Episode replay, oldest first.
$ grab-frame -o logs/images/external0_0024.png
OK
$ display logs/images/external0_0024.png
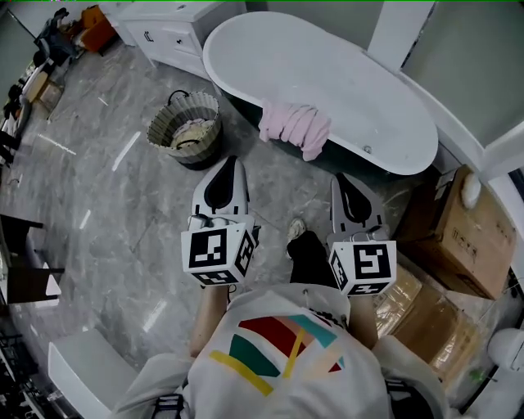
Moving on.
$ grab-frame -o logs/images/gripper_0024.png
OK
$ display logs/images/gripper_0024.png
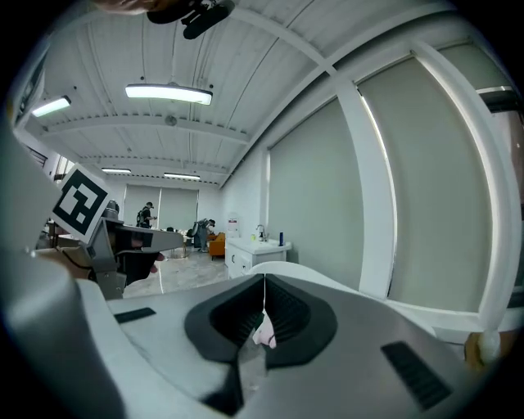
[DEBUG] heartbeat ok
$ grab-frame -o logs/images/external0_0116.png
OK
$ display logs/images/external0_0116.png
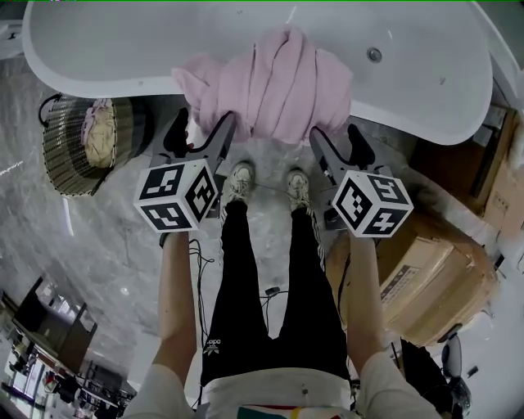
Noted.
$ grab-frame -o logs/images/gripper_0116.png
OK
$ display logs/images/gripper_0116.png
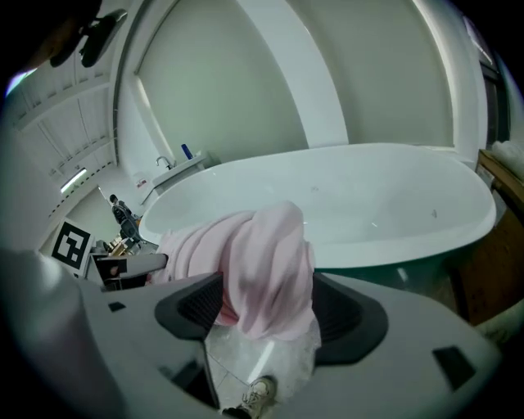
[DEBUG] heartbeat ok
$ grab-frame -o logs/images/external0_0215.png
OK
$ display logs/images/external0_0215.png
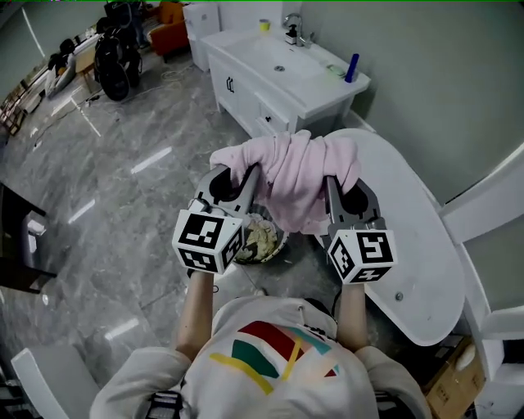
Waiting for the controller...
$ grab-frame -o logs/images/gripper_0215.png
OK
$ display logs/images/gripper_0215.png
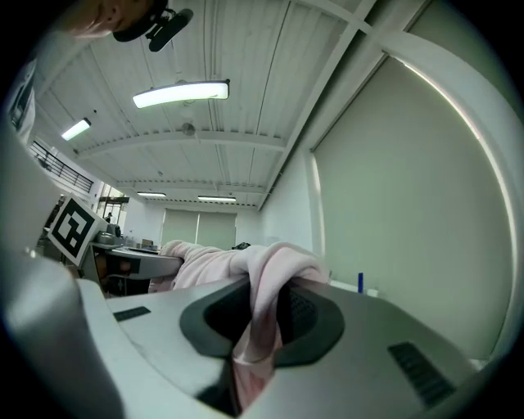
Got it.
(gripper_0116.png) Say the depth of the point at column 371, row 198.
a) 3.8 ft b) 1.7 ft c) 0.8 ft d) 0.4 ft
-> b)
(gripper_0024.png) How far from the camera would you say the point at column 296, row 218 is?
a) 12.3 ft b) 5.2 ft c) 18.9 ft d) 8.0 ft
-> b)
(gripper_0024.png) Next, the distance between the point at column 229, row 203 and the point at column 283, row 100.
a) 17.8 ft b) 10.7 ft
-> b)
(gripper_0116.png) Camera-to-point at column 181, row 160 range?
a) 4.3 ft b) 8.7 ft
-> a)
